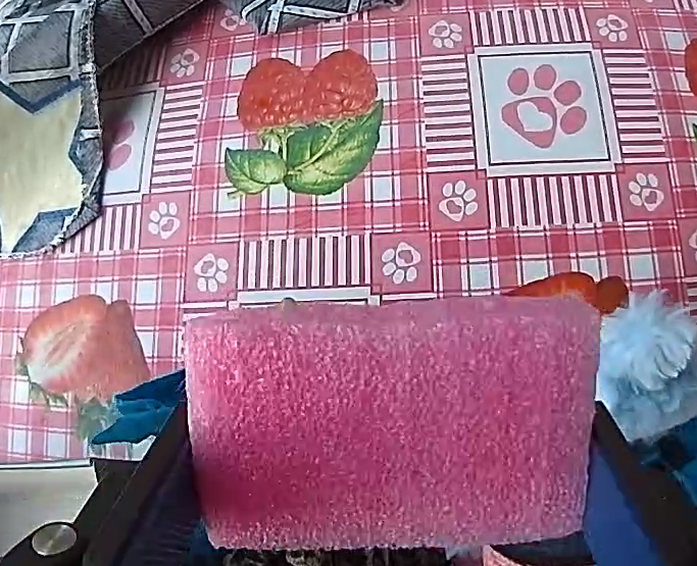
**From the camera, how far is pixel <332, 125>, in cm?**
Approx. 31.5 cm

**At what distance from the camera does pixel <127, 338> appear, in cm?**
Approx. 30.9 cm

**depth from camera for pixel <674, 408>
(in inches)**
Approx. 8.2 in

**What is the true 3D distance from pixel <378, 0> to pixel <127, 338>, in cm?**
Approx. 22.7 cm

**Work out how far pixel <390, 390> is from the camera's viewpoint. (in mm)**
Approx. 97 mm

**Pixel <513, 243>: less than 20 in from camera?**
Yes

